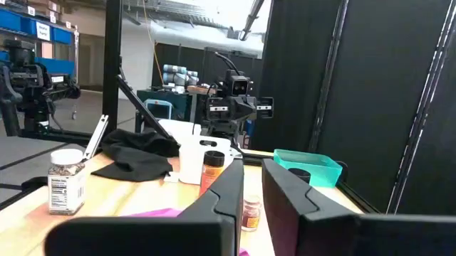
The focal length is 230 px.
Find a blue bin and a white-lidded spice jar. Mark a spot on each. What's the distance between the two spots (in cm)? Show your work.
Blue bin: at (323, 169), depth ≈ 65.9 cm
White-lidded spice jar: at (65, 175), depth ≈ 37.8 cm
Difference in the image plane ≈ 54.2 cm
Depth difference = 65.9 - 37.8 = 28.1 cm
Total distance = sqrt(difference in the image plane^2 + depth difference^2) = sqrt(54.2^2 + 28.1^2) = 61.1 cm
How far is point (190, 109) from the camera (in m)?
3.06
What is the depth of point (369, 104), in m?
1.35
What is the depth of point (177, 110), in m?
3.02
